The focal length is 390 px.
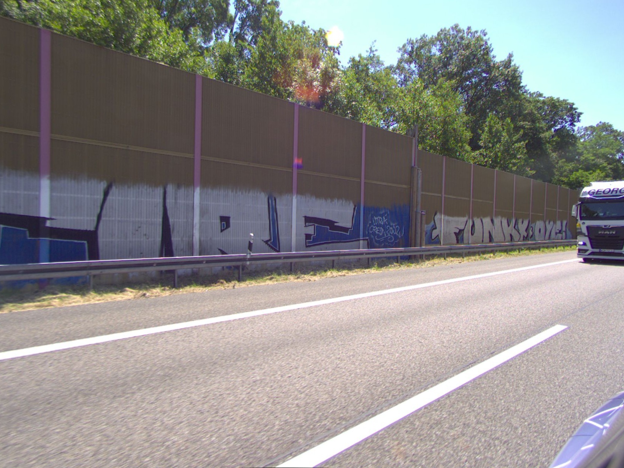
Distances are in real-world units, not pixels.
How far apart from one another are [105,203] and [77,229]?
3.00ft

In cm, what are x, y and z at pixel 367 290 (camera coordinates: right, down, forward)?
(133, 132, 954)

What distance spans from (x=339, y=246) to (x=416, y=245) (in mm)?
5427

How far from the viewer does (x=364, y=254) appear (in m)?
14.5

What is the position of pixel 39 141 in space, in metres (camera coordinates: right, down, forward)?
(-6.49, -2.11, 8.80)

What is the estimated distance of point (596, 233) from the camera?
1948cm

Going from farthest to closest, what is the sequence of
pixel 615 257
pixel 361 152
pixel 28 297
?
pixel 615 257, pixel 361 152, pixel 28 297

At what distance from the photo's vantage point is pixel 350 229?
16.7 metres

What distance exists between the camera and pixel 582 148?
7418 cm

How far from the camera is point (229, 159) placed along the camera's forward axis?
1239cm

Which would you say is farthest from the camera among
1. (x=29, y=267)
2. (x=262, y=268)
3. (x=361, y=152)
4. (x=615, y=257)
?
(x=615, y=257)

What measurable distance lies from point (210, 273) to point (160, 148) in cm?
393

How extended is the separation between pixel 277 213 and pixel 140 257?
5.11 meters

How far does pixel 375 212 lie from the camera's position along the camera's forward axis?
704 inches

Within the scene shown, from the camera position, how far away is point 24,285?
8696mm

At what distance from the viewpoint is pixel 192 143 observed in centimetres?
1151

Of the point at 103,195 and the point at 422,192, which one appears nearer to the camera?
the point at 103,195

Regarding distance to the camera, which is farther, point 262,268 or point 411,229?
point 411,229

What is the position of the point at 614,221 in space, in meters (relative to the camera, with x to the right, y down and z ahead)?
(14.03, -0.58, 18.97)

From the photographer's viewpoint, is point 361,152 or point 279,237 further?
point 361,152

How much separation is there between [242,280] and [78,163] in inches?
204

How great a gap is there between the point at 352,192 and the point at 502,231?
20201mm

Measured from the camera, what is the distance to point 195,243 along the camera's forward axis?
1168 cm
